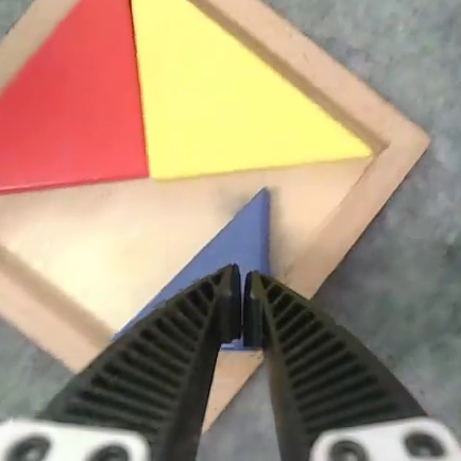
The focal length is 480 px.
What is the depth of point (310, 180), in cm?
16.3
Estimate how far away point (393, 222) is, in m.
0.164
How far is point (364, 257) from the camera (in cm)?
16.3
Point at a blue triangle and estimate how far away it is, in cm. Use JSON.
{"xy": [242, 242], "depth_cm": 15.4}
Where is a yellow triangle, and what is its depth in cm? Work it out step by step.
Pixel: (221, 113)
Edge pixels: (151, 175), (251, 52)
Apparent size = √((251 − 151)² + (175 − 52)²) = 159 px
True size ≈ 5.2 cm
Distance = focal length × true size / apparent size = 480 × 5.2 / 159 = 15.7 cm
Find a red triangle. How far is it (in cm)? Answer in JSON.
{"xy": [63, 125], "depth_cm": 15.3}
